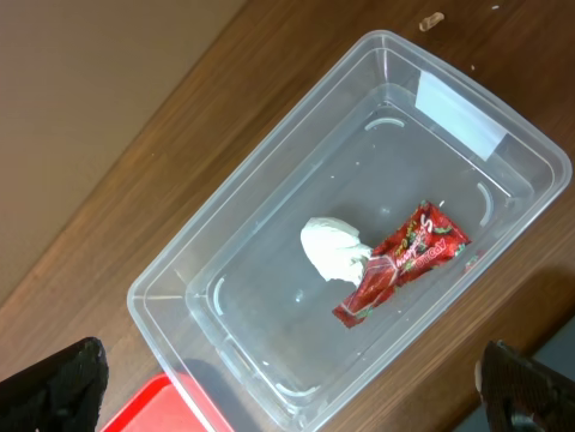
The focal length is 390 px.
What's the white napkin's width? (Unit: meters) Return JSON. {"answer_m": 0.063}
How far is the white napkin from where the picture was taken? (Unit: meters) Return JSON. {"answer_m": 0.350}
